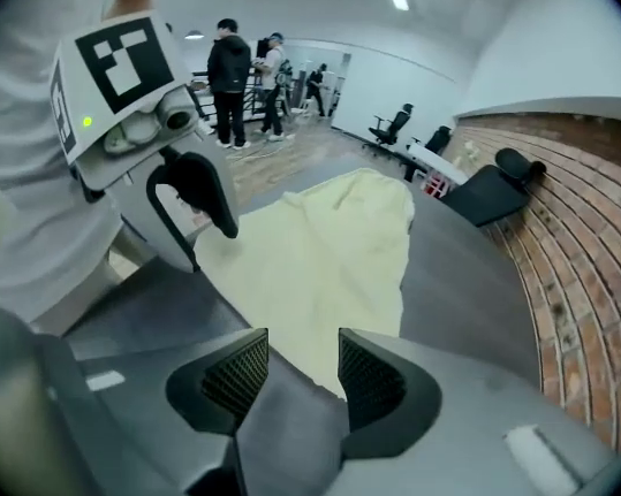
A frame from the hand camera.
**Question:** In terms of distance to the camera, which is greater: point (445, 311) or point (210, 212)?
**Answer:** point (445, 311)

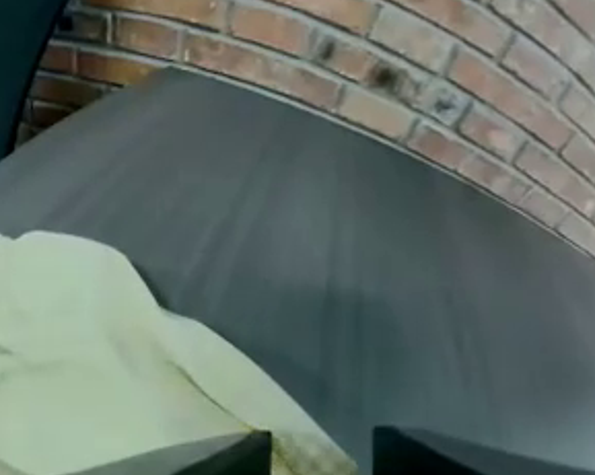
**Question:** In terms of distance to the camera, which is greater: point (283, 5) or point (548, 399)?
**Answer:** point (283, 5)

